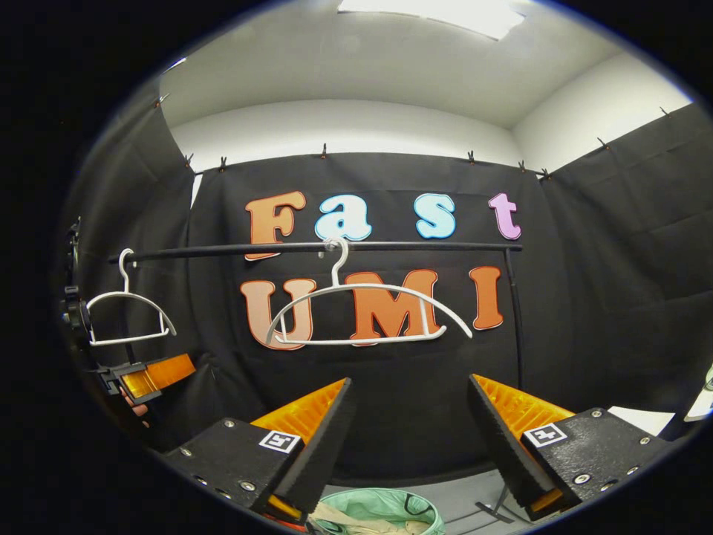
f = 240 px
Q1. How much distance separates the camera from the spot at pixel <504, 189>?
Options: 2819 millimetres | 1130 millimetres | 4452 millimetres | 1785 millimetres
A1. 1130 millimetres

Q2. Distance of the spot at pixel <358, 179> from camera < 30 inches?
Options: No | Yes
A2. No

